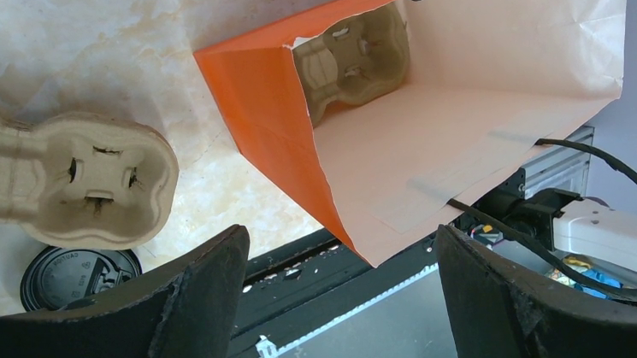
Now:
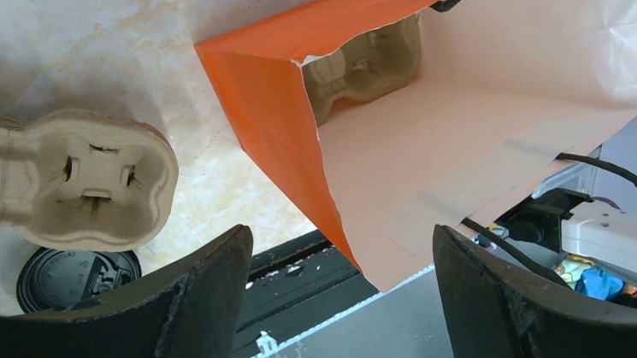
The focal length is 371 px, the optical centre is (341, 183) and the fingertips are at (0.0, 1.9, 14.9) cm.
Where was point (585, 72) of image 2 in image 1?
[559, 66]
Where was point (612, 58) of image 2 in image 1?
[584, 51]
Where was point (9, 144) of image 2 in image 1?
[18, 144]
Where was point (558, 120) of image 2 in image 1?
[538, 111]
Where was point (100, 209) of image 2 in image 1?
[103, 209]
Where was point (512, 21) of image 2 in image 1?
[491, 23]
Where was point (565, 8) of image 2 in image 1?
[538, 8]
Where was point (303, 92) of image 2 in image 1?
[295, 76]
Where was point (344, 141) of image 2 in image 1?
[337, 140]
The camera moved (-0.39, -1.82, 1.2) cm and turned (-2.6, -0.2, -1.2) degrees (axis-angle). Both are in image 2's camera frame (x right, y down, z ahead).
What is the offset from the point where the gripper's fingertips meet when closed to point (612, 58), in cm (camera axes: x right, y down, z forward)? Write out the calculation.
Match in image 1: (584, 51)
Lens distortion: small
Corrected for the turn = (584, 51) rotated by (2.6, 0.2, 1.2) degrees = (593, 37)
Shift in y = 37 − 58 = -21 px
Pixels from centre = 37 − 183 = -146 px
Depth = (focal length × move down − pixels from centre × move ahead) ÷ shift = (371 × (-1.82) − (-146) × 1.2) ÷ (-21) = (-675.22 − (-175.2)) ÷ (-21) = -500.02 ÷ (-21) = 23.8 cm
Right of the camera ≈ 17.7 cm
Down from the camera ≈ -8.2 cm
Offset = (right, down, depth) − fingertips = (17.7, -8.2, 23.8) − (0.0, 1.9, 14.9) = (17.7, -10.1, 8.9) cm
Between the fingers? no
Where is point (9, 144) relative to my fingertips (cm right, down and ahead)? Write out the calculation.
Match in image 1: (18, 144)
Lens distortion: small
Corrected for the turn = (18, 144) rotated by (2.6, 0.2, 1.2) degrees = (19, 120)
Shift in y = 120 − 144 = -24 px
Pixels from centre = 120 − 183 = -63 px
Depth = (focal length × move down − pixels from centre × move ahead) ÷ shift = (371 × (-1.82) − (-63) × 1.2) ÷ (-24) = (-675.22 − (-75.6)) ÷ (-24) = -599.62 ÷ (-24) = 25.0 cm
Right of the camera ≈ -22.7 cm
Down from the camera ≈ -2.7 cm
Offset = (right, down, depth) − fingertips = (-22.7, -2.7, 25.0) − (0.0, 1.9, 14.9) = (-22.7, -4.6, 10.1) cm
Between the fingers? no
